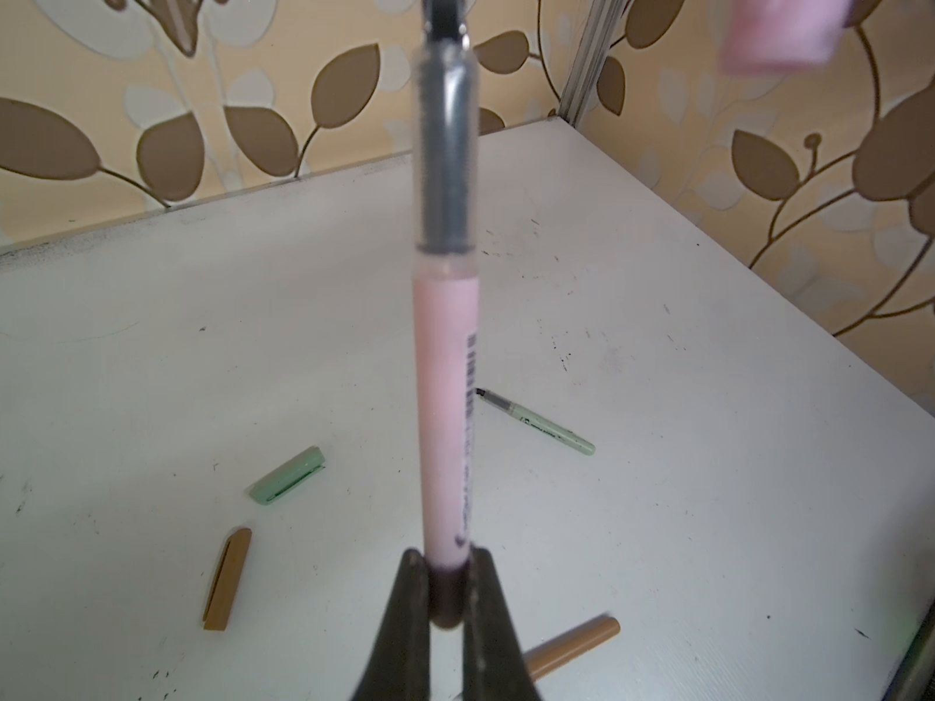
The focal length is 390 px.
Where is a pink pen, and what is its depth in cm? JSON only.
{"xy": [446, 113], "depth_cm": 5.6}
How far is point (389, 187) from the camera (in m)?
0.538
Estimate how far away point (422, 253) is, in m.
0.063
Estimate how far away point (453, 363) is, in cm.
6.8
